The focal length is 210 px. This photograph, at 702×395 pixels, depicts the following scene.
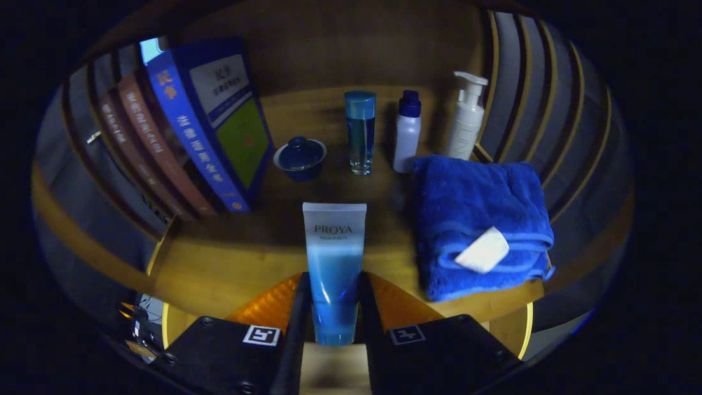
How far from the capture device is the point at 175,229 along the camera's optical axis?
0.803 feet

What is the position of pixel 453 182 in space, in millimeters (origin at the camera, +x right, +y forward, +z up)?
(101, 187, 17)

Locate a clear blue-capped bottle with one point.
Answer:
[361,131]

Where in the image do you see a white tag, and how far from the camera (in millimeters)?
(483, 250), 143 millimeters

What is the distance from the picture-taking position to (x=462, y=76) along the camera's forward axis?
19.1 centimetres

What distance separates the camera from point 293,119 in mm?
339

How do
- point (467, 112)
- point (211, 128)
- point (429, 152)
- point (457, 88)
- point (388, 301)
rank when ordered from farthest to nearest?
point (429, 152)
point (457, 88)
point (467, 112)
point (211, 128)
point (388, 301)

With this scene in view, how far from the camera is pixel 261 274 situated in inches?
8.21

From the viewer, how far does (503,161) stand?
0.272 m

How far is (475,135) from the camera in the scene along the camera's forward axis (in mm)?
246

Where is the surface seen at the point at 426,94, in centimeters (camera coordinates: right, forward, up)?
(13.2, 29.6, 19.8)

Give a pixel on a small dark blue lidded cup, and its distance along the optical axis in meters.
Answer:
(300, 157), 0.275 meters

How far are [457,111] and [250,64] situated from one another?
32.7 cm

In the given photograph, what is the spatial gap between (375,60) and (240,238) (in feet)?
1.170

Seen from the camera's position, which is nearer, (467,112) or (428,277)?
(428,277)

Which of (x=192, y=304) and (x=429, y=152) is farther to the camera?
(x=429, y=152)

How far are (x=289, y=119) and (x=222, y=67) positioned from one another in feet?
0.568

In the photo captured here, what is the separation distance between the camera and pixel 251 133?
0.947ft

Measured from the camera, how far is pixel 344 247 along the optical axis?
11.5 cm

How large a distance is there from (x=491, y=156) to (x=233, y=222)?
0.433 metres
